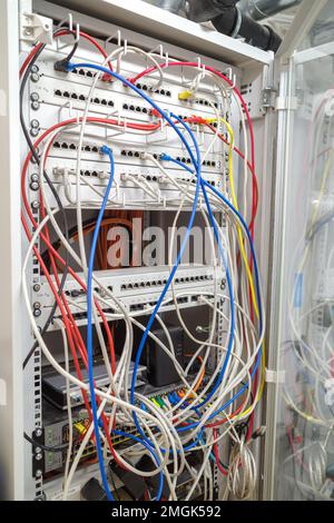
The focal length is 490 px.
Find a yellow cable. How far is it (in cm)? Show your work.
Position in the image: (242, 249)
Opposite edges: (224, 118), (259, 398)
Size in pixels = √((259 − 224)² + (398 − 118)²) = 282 px
True size ≈ 72.7 cm
Distance = focal length × true size ÷ size in pixels = 490 × 72.7 ÷ 282 = 126.3 cm
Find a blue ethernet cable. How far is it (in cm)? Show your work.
Position in the image: (187, 233)
Opposite edges: (144, 92), (150, 443)
Size in pixels = √((150 − 144)² + (443 − 92)²) = 351 px
True size ≈ 70.5 cm
Distance = focal length × true size ÷ size in pixels = 490 × 70.5 ÷ 351 = 98.4 cm
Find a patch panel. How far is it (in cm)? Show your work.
Position in the image: (136, 290)
Opposite edges: (33, 299), (223, 279)
Size in pixels = √((223 − 33)² + (299 − 279)²) = 191 px
True size ≈ 44.3 cm
Distance = focal length × true size ÷ size in pixels = 490 × 44.3 ÷ 191 = 113.6 cm
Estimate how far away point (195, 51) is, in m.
1.237
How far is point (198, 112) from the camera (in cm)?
123.6
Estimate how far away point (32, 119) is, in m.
0.965
